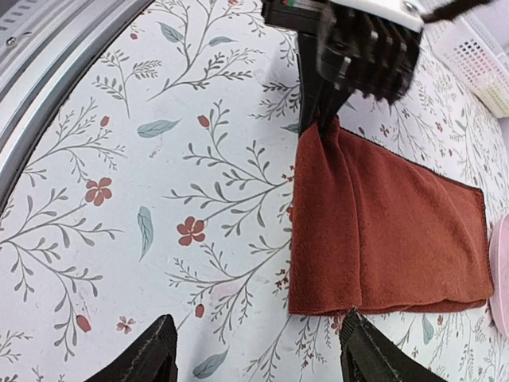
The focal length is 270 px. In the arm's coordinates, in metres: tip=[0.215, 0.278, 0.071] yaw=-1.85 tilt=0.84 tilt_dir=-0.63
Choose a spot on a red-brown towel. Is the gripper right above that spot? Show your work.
Red-brown towel: at (390, 238)
Spot straight below the gripper: (220, 310)
Error right in the picture ≈ 0.132 m
Error up in the picture ≈ 0.044 m
Picture right, in the arm's axes = (cos(yaw), sin(yaw)) = (cos(-1.85), sin(-1.85)) = (-0.276, -0.961)
Picture up, in the arm's axes = (-sin(yaw), cos(yaw)) = (0.961, -0.276)
Move = error right × picture right + error up × picture up = 0.132 × (-0.276, -0.961) + 0.044 × (0.961, -0.276) = (0.006, -0.139) m
Goal = tip + move = (0.215, 0.278) + (0.006, -0.139) = (0.221, 0.139) m
Length of the move = √(0.006² + (-0.139)²) = 0.139 m
Lined up (within 0.02 m)? 0.139 ≥ 0.02, so no
